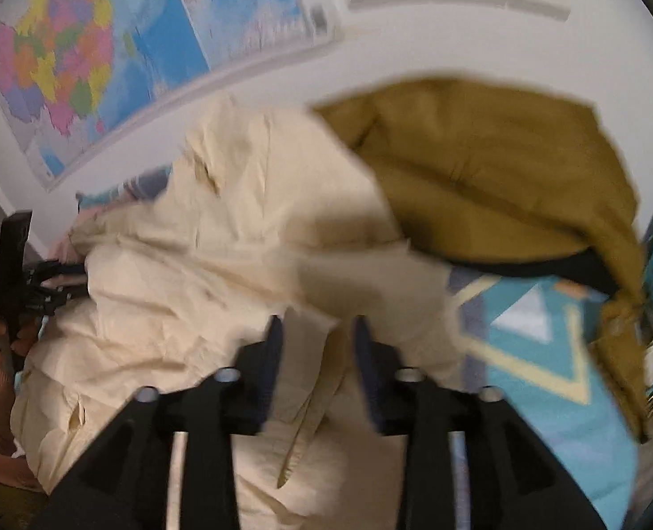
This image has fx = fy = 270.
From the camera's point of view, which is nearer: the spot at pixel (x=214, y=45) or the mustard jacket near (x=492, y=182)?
The mustard jacket near (x=492, y=182) sits closer.
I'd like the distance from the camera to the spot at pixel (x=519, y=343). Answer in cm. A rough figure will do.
It's about 13 cm away.
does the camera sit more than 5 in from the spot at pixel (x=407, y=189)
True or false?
True
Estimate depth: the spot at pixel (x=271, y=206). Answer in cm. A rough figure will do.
The spot at pixel (x=271, y=206) sits about 18 cm away.
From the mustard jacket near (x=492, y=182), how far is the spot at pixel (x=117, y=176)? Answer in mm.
Just about 625 mm.
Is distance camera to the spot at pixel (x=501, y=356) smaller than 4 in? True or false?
False
